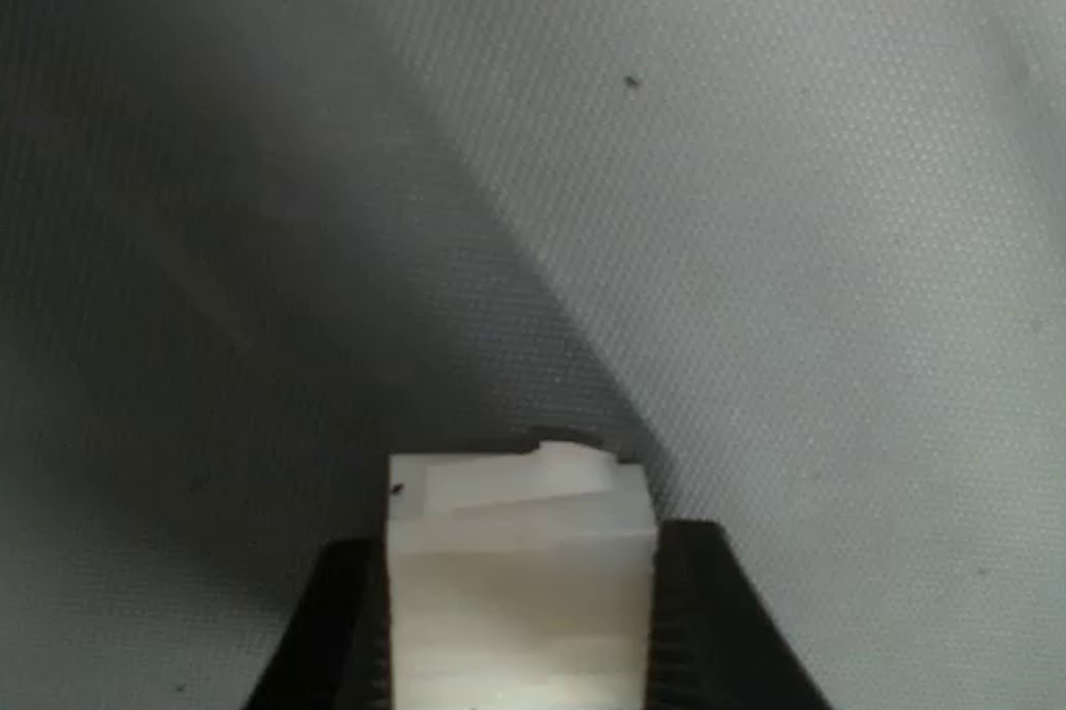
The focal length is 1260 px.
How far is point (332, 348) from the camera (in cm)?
10.8
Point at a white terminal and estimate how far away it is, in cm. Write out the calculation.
Position in the image: (519, 554)
Endpoints: (391, 591), (651, 580)
Size in pixels = √((651 − 391)² + (591 − 580)²) = 260 px
Actual size ≈ 2.2 cm
Depth = focal length × actual size ÷ size in pixels = 1260 × 2.2 ÷ 260 = 10.7 cm
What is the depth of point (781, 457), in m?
0.112
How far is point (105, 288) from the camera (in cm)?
10.4
